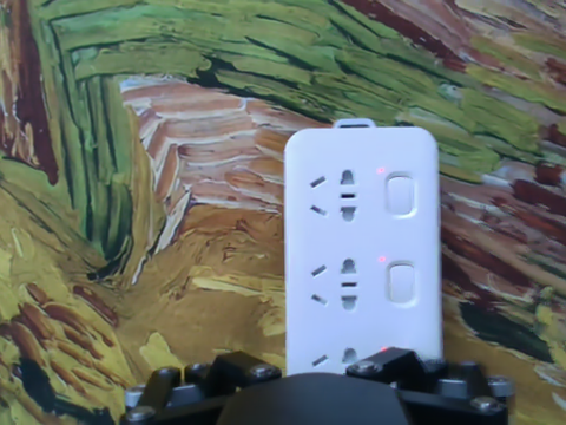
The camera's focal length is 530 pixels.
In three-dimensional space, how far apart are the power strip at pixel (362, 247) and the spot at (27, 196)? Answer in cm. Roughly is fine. 18 cm
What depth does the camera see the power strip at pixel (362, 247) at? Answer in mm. 241 mm
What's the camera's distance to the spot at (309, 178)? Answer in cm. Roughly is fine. 25 cm
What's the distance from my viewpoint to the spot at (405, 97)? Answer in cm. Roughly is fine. 28 cm
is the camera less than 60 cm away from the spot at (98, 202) Yes
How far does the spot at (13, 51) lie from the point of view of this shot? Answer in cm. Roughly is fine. 29 cm
